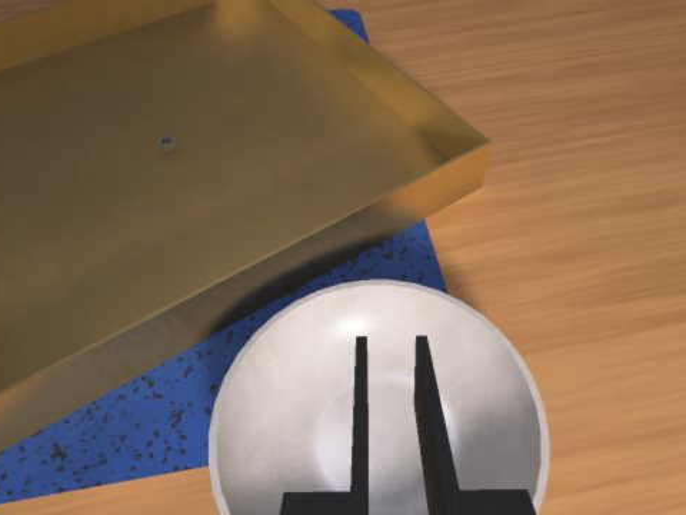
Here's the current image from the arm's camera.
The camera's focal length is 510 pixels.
(1) Please verify whether the lens is less than 22 inches from the bowl at (310,394). Reply YES or NO.
Solution: YES.
(2) Depth estimate for the nut at (167,143), please. (in inches) Leave out the unit.
Solution: 13.6
(3) What's the z-distance of the tray at (130,219) from the camera? (in inches) Leave out the unit.
Solution: 12.3
